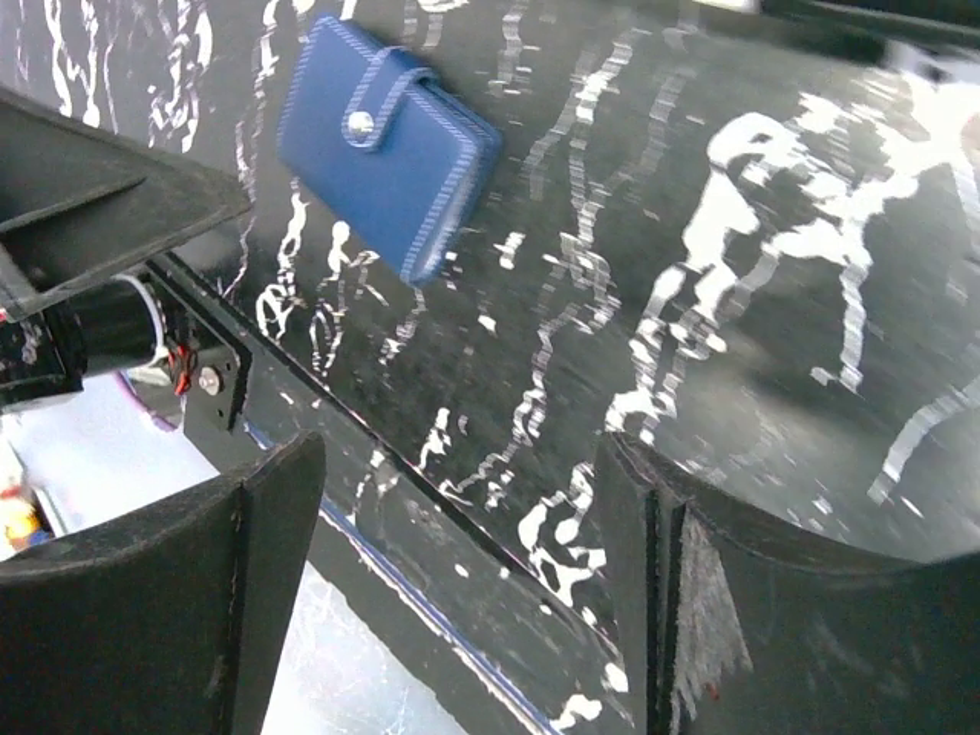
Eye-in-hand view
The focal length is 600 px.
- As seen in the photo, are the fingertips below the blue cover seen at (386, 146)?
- yes
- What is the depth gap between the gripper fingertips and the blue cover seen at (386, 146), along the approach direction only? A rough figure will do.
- approximately 6 in
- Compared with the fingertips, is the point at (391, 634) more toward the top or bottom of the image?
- bottom
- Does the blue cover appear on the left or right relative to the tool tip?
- left
